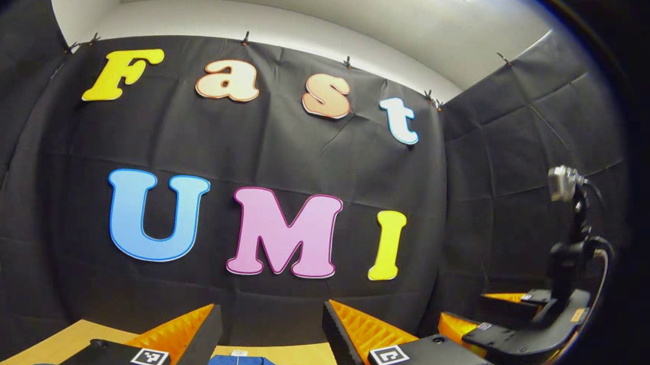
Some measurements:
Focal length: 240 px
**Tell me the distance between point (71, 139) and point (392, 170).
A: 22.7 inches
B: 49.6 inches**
B

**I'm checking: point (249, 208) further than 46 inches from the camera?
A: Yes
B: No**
B

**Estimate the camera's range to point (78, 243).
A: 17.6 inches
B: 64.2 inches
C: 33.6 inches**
A

